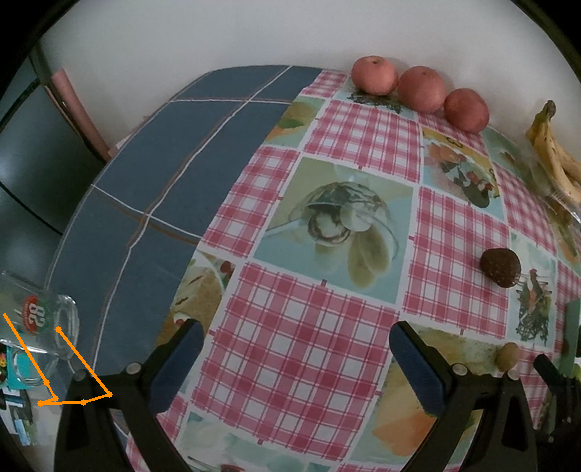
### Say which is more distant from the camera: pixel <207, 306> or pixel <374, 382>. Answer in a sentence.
Comparing how far pixel <207, 306> and pixel <374, 382> are from the camera, the farther is pixel <207, 306>.

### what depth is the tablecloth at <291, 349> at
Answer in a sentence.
The tablecloth at <291, 349> has a depth from the camera of 14.6 cm.

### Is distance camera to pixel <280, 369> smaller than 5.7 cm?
No.

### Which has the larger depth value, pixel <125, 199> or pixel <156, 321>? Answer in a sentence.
Between pixel <125, 199> and pixel <156, 321>, the one lying at greater depth is pixel <125, 199>.

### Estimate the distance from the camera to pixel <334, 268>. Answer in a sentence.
Along the camera's viewing axis, pixel <334, 268> is 16.6 cm out.

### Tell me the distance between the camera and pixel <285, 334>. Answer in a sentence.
The camera depth at pixel <285, 334> is 15.1 cm.

